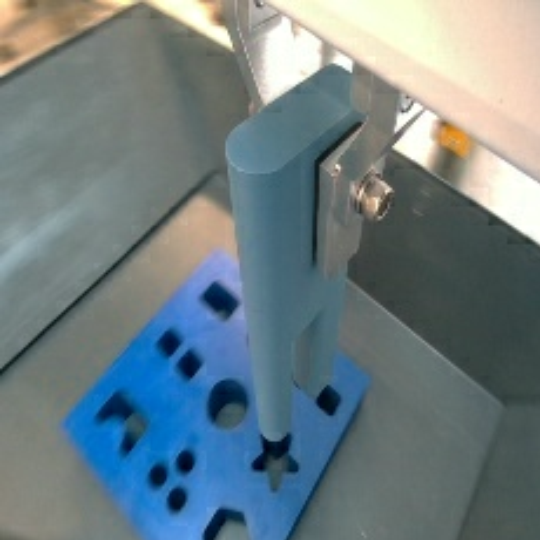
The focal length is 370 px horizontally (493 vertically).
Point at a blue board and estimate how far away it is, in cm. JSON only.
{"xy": [170, 430], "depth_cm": 36.5}
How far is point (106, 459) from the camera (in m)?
0.35
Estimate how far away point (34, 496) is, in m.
0.38
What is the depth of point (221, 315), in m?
0.47
